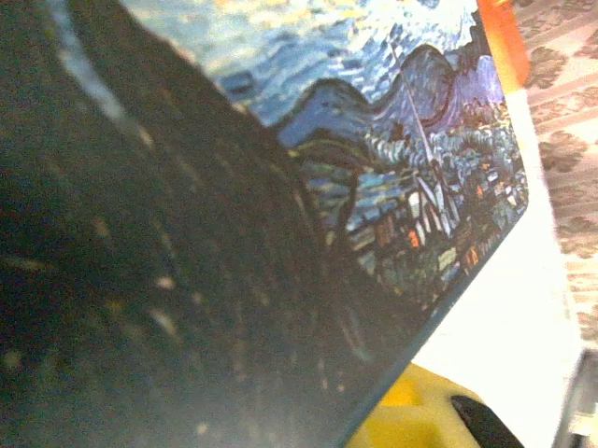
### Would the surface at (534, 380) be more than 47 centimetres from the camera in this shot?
no

